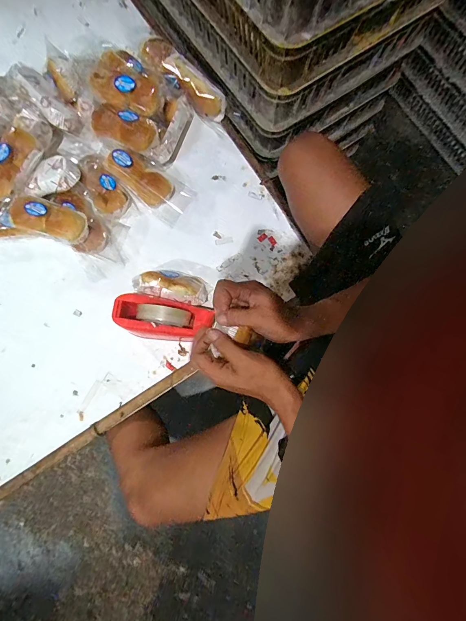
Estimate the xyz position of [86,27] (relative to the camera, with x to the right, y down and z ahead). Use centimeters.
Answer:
(-35.7, -69.3, 76.5)

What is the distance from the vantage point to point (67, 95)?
64.2 cm

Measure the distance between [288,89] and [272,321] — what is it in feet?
1.395

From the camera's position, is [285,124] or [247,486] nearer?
[247,486]

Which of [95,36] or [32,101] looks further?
[95,36]

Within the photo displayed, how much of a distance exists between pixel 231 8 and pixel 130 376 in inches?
26.82

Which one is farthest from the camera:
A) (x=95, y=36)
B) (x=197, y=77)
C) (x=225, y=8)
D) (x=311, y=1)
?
(x=95, y=36)

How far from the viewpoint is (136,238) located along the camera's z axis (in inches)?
26.00

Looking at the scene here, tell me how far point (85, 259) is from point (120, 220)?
11.1 cm

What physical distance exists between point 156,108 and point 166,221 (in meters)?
0.215

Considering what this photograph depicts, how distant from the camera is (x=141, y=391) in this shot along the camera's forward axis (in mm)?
624

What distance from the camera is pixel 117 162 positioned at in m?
0.615

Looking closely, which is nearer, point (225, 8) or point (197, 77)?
point (225, 8)

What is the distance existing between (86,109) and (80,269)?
33.4 cm

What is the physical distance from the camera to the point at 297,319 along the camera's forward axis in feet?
1.332

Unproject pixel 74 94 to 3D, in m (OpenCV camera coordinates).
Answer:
(-0.322, -0.440, 0.636)

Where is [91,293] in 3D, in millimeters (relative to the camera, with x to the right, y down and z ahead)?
(-296, -35, 654)

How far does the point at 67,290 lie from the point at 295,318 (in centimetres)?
49.8

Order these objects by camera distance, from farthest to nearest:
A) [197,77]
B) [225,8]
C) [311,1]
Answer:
[197,77], [225,8], [311,1]

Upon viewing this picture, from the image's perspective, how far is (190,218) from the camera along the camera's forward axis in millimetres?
665

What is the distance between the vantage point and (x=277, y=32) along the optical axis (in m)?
0.447

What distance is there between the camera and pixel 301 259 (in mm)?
663

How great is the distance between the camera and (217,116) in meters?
0.680
